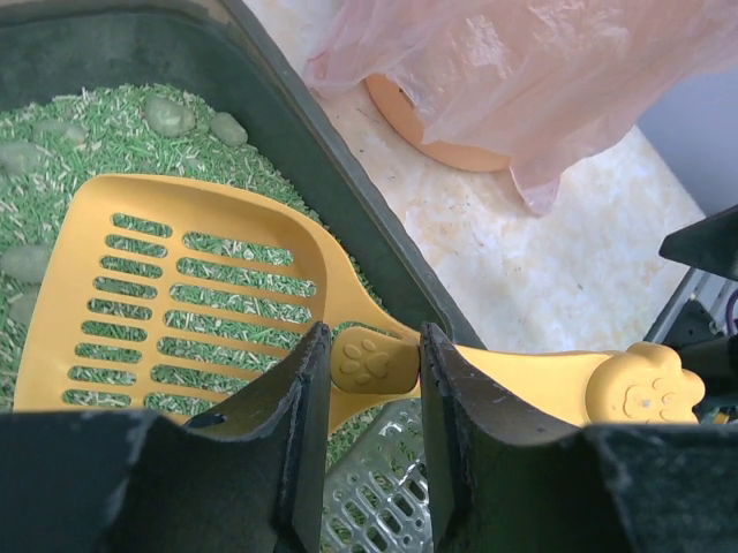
[request] Estimate how far from the lens the bin near [519, 69] is. Roughly is fine. Don't use digits.
[reply] Two hundred forty-four millimetres
[request] Given the spot at pixel [386, 37] and the table near [519, 265], return the one farther from the camera.
[reply] The table near [519, 265]
[request] Which sits further from the lens, the spot at pixel [558, 462] or the dark grey-green litter box near [115, 52]?
[reply] The dark grey-green litter box near [115, 52]
[request] How far off is the spot at pixel [449, 333] from whoever took this picture? Roughly is fine. Don't use digits.
[reply] Two hundred fifty-seven millimetres
[request] The spot at pixel [302, 500] or the spot at pixel [619, 218]: which one is nearer the camera?
[reply] The spot at pixel [302, 500]
[request] Of the spot at pixel [697, 86] and the spot at pixel [296, 47], which has the smaller depth?
[reply] The spot at pixel [296, 47]
[request] How far is the spot at pixel [697, 86] away from the dark grey-green litter box near [115, 52]? Roughly is fine. Don't use digits.
[reply] Six hundred fifty millimetres
[request] Quick check: how far is the table near [519, 265] from the bin near [519, 69]? Roughly is fine. Don't use digits.
[reply] Two hundred six millimetres
